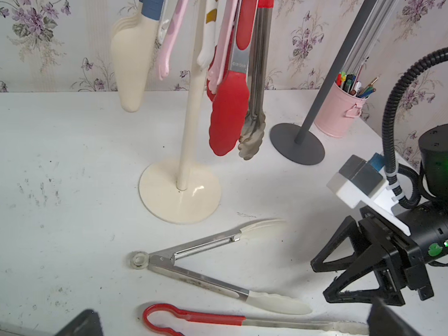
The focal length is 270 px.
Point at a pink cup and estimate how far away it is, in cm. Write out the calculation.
Position in the image: (342, 106)
Endpoints: (328, 135), (349, 94)
Span in pixels = √((349 - 328)² + (135 - 94)²) = 46 px
Physical span ≈ 10.9 cm
Distance = focal length × physical span / span in pixels = 270 × 10.9 / 46 = 64.0 cm
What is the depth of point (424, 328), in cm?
41.8
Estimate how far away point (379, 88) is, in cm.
88.2
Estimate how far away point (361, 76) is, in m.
0.93
